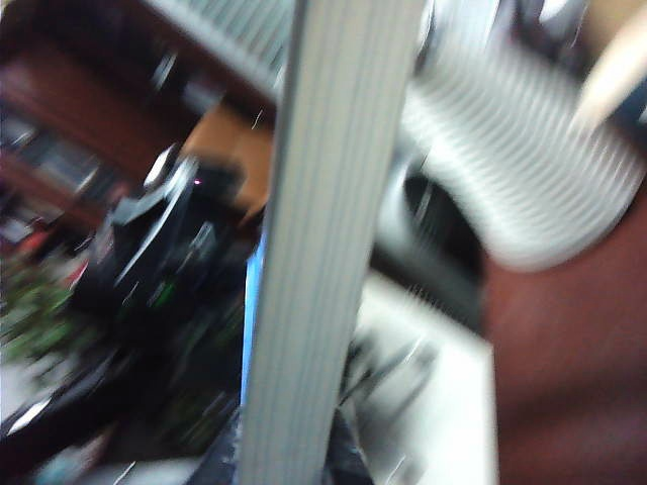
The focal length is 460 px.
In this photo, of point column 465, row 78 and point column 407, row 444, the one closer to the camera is point column 465, row 78.
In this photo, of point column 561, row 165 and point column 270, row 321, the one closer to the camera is point column 270, row 321.
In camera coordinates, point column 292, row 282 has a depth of 7.2 cm.
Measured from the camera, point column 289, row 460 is 8.1 cm away.
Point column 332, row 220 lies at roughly 7.1 cm from the camera.
